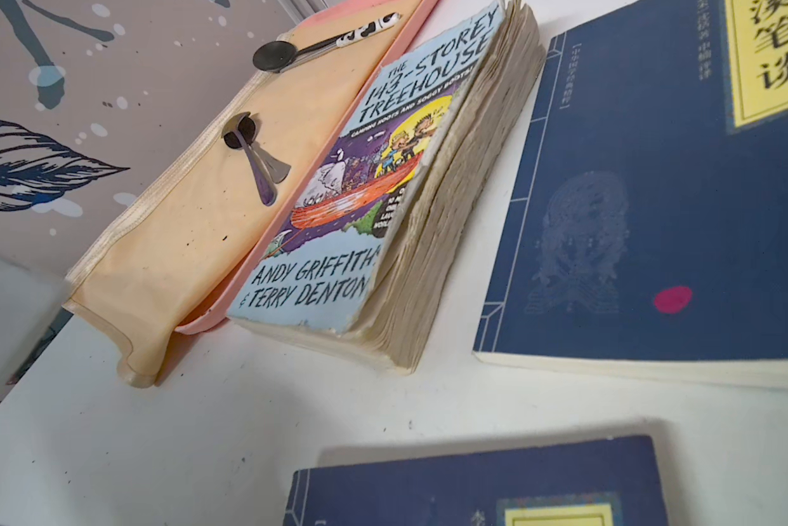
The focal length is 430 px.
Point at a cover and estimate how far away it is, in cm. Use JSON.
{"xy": [315, 276], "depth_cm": 16.2}
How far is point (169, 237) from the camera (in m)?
0.281
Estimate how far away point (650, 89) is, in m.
0.150
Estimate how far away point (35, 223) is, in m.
0.435
